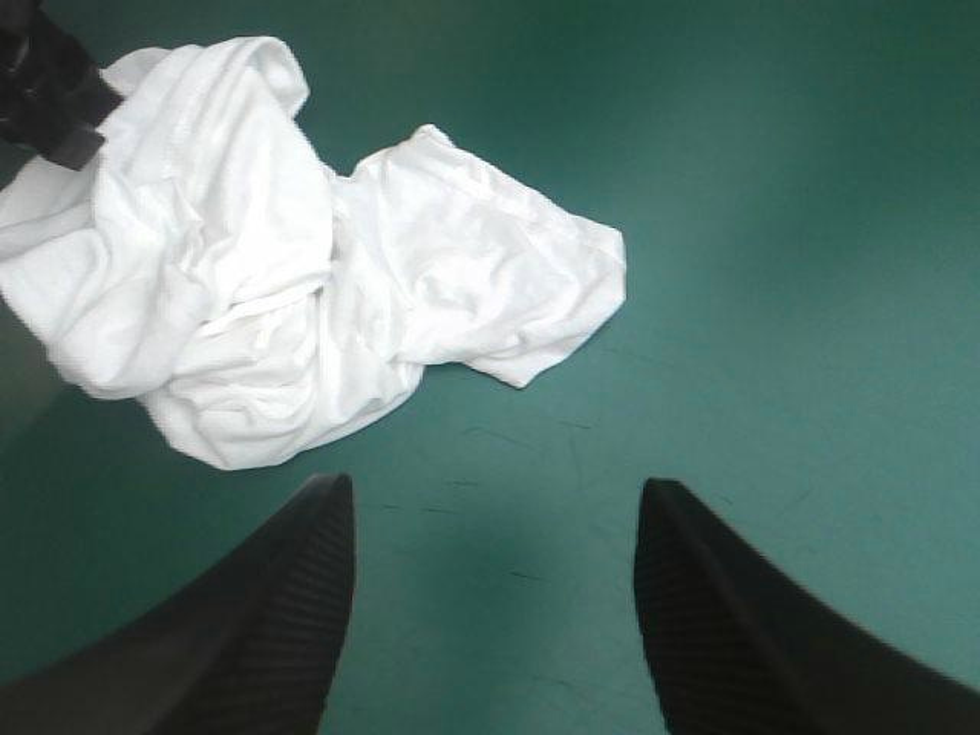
In 3D, how far are the fingertips from the white fabric at 270,297 in inches? Roughly is fine. Digits only.
11

